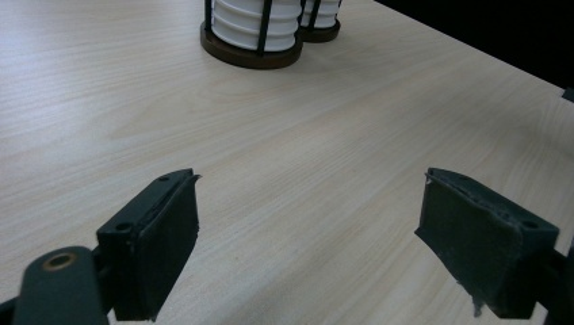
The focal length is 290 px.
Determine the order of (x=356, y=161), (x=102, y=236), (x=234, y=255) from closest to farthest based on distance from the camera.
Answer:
(x=102, y=236)
(x=234, y=255)
(x=356, y=161)

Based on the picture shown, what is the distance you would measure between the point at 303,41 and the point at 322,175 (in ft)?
0.70

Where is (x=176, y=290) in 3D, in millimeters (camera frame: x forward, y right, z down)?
(129, -49, 56)

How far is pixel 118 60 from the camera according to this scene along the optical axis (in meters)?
0.25

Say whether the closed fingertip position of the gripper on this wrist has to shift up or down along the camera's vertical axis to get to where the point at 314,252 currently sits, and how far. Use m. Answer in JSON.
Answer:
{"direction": "down", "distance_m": 0.040}

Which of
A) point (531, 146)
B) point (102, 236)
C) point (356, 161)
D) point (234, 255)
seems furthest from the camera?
point (531, 146)

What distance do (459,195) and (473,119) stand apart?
0.27 metres

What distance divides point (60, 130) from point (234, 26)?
0.525ft

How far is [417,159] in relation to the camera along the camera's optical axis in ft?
0.76

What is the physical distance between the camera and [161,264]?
0.07 m

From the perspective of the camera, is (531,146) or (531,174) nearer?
(531,174)

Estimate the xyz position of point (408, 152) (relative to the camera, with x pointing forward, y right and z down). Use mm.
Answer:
(236, 97, -9)

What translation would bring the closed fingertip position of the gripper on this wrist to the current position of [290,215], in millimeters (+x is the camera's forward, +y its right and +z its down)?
(56, -8, 23)

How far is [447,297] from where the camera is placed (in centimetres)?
15.2

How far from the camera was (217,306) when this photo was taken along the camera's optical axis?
12.7 centimetres

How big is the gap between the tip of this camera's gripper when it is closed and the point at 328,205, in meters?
0.07

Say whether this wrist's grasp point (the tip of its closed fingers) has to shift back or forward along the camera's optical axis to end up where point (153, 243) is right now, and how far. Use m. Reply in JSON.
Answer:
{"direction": "back", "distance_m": 0.045}

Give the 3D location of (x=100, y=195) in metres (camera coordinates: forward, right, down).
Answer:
(0.154, -0.098, 0.017)

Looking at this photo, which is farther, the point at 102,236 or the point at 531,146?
the point at 531,146

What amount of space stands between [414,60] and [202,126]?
30.2 cm

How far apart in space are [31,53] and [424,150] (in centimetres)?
32.4

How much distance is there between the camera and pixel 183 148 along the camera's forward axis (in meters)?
0.19

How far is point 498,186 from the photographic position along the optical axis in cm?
22.9

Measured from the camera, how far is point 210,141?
19.9 centimetres

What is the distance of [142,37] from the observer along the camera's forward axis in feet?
0.93

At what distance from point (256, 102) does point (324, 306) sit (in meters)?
0.16

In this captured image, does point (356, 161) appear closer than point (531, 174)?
Yes
